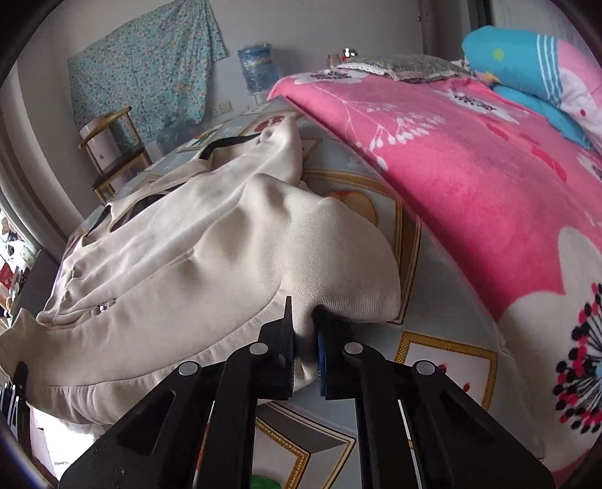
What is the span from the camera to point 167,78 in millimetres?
1132

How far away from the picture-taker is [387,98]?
357 millimetres

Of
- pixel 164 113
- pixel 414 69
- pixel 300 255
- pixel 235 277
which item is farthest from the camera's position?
pixel 164 113

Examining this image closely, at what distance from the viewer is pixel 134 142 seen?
4.292 feet

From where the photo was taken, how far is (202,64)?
3.872 ft

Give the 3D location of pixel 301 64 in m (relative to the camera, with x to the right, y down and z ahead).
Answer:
(-0.051, -1.491, 1.455)

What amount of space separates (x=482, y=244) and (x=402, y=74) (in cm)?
58.3

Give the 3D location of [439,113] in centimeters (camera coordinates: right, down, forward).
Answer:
(22.0, -22.2, 29.3)

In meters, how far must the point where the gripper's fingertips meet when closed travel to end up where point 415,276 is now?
0.072

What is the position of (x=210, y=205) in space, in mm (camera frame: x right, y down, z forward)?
(-102, -43, 225)

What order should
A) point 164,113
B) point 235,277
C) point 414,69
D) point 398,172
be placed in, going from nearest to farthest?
point 235,277
point 398,172
point 414,69
point 164,113

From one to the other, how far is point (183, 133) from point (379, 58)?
145.1 cm

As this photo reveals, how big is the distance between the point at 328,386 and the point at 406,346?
7.0 centimetres

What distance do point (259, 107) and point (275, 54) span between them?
4.780 feet

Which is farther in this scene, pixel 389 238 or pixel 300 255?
pixel 389 238

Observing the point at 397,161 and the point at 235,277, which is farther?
the point at 397,161

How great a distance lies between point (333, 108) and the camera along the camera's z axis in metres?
0.366

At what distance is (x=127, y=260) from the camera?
0.212 metres

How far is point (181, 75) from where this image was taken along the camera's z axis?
1.170 meters

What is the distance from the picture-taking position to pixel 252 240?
0.159m

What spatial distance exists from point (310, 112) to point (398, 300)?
0.426 metres

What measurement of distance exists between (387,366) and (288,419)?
0.274ft

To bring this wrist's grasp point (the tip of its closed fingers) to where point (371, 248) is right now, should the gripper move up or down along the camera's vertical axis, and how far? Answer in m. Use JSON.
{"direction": "up", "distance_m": 0.035}

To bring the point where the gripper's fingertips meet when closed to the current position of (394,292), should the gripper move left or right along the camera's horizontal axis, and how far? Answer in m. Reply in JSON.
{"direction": "right", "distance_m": 0.045}

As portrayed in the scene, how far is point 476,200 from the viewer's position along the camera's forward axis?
162 millimetres

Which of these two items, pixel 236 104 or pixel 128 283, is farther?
pixel 236 104

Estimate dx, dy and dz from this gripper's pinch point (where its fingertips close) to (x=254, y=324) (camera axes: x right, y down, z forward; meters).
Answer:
(-0.034, 0.011, 0.003)
